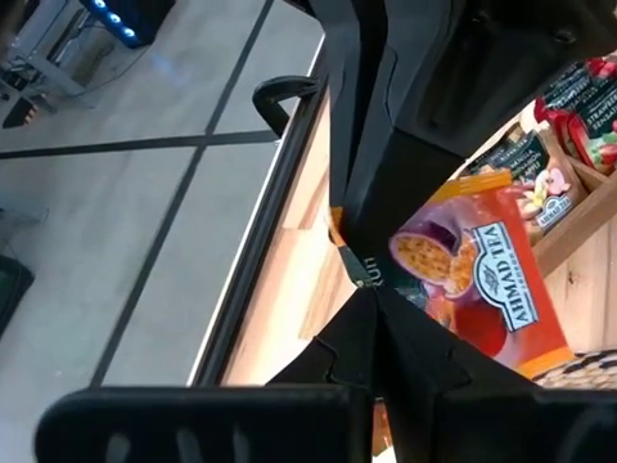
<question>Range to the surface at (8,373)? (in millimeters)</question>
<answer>~2154 millimeters</answer>
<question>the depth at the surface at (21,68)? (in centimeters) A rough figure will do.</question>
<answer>~303 centimeters</answer>
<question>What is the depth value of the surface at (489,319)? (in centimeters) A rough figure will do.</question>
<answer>~11 centimeters</answer>
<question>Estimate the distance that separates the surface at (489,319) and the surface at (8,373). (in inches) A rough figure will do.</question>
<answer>~104 inches</answer>
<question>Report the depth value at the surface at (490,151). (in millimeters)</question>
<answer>~303 millimeters</answer>
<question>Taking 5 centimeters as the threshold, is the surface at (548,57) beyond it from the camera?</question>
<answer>yes</answer>
